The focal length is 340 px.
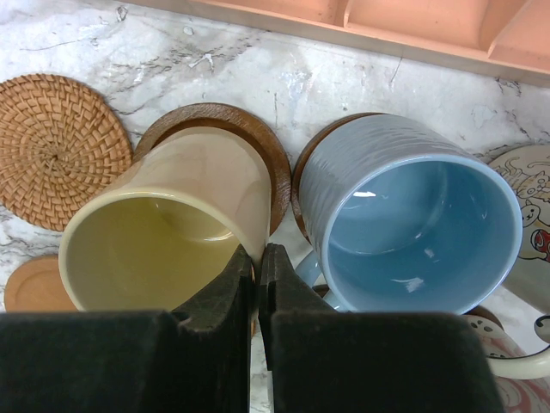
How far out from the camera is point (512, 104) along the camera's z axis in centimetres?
22.7

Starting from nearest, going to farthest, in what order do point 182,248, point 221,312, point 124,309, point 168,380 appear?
point 168,380 < point 221,312 < point 124,309 < point 182,248

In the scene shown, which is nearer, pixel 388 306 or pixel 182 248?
pixel 388 306

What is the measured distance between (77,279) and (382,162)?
0.443 ft

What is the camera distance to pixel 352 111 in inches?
8.93

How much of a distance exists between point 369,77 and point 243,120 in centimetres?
8.7

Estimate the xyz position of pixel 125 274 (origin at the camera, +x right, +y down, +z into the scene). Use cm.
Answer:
(-7.3, 3.2, 16.3)

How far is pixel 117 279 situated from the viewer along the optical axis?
158mm

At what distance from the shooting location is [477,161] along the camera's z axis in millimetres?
138

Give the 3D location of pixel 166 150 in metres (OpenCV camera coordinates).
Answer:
(-0.052, -0.027, 0.160)

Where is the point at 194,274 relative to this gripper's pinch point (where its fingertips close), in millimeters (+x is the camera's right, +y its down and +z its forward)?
(-39, 19, 41)

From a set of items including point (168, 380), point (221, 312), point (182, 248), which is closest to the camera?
point (168, 380)

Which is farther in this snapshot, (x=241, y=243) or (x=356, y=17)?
(x=356, y=17)

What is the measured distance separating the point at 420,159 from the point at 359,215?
10.1cm

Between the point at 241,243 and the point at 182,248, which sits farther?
the point at 182,248

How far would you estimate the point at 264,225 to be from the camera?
154 mm

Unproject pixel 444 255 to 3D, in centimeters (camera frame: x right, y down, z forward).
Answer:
(10.0, 2.8, 20.0)

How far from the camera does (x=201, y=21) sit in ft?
0.683

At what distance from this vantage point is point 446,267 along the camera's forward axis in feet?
0.630

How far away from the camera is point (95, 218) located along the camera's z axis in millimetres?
132

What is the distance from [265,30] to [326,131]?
7.3cm

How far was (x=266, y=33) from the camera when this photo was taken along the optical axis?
211 millimetres

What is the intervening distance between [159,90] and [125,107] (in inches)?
1.02

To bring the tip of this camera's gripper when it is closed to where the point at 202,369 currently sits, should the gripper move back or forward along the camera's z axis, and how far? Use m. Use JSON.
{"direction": "back", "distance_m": 0.103}

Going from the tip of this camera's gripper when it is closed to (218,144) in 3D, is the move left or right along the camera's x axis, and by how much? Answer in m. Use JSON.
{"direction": "left", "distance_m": 0.024}

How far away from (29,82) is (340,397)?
26.4cm

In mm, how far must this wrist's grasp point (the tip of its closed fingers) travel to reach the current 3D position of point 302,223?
93
